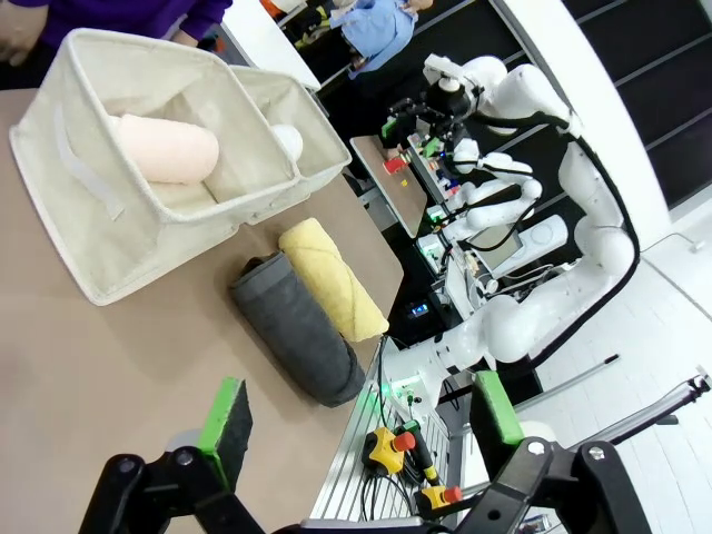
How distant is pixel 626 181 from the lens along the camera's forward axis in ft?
12.27

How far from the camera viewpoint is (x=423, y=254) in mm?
2029

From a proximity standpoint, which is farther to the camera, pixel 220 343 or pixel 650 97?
pixel 650 97

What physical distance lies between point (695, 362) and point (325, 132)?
3.13 meters

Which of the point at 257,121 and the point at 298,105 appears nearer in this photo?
the point at 257,121

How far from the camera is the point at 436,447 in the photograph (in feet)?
3.63

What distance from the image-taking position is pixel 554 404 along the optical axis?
2891mm

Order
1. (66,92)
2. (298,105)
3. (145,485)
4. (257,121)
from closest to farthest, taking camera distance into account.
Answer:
(145,485)
(66,92)
(257,121)
(298,105)

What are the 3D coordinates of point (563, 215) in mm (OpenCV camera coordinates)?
(2422, -679, 4239)

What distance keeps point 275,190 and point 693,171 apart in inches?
205.84

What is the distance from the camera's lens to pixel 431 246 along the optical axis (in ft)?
6.91

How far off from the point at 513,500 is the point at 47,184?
1.352 feet

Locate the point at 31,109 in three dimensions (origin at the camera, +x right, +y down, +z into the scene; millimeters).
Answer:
(-315, -160, 278)

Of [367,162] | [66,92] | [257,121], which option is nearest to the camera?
[66,92]

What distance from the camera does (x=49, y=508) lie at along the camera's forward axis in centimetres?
19.1

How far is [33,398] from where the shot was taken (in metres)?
0.23

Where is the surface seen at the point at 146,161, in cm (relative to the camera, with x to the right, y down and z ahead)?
(-22.8, -12.2, 39.0)

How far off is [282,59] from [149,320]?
118.4 centimetres

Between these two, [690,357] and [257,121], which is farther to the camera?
[690,357]

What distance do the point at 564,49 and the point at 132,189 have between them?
185.35 inches

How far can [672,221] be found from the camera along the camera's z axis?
3.67 m

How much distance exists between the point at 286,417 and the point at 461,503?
51.2cm

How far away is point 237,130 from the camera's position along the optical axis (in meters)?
0.51
